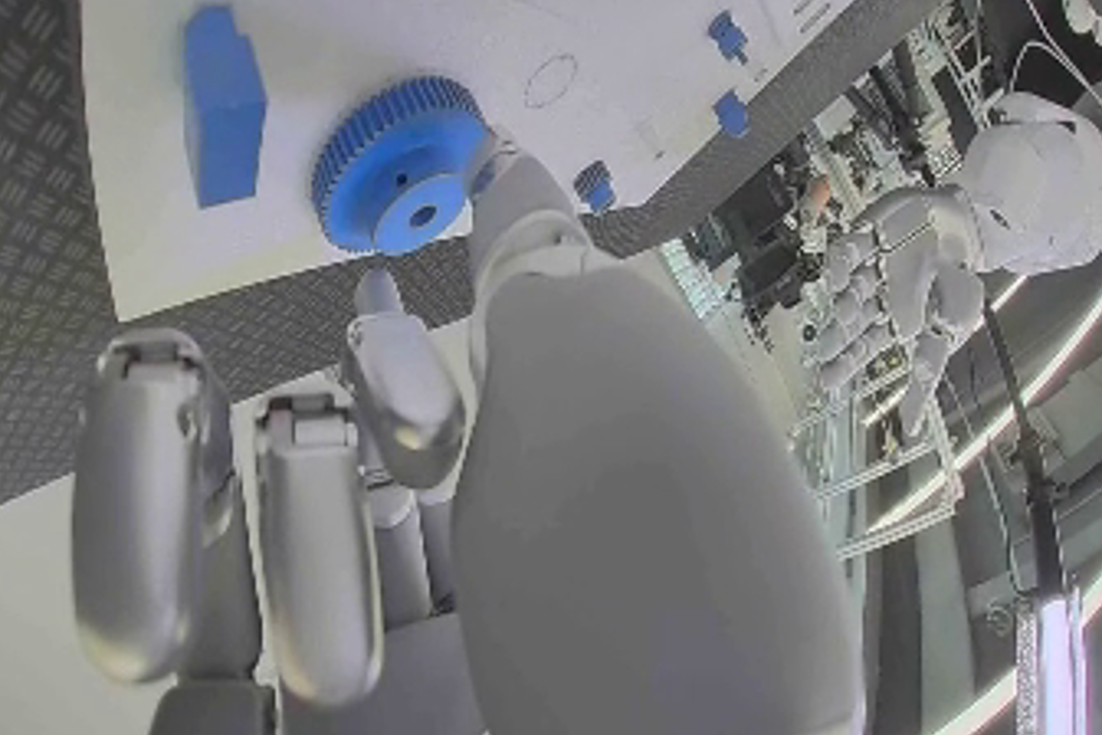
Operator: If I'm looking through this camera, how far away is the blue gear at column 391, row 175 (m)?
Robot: 0.122 meters from the camera.
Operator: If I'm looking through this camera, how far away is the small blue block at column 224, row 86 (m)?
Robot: 0.060 meters from the camera.
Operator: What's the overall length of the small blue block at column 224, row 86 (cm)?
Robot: Probably 3.0 centimeters.
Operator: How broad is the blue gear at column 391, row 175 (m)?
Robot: About 0.055 meters, judging by the image.
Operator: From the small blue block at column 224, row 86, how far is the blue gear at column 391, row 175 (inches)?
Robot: It comes to 2.5 inches.
